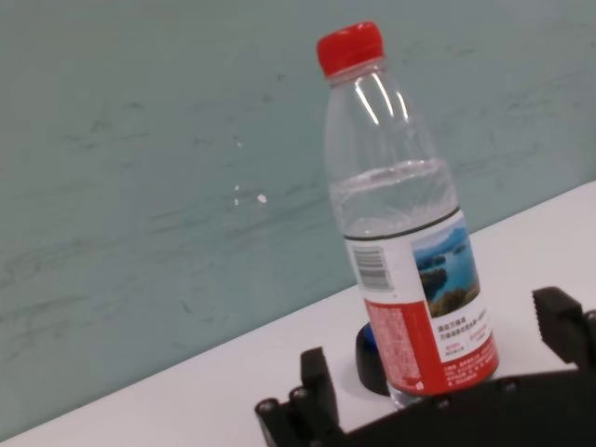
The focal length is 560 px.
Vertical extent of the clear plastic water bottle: 224 millimeters
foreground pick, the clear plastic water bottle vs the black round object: the clear plastic water bottle
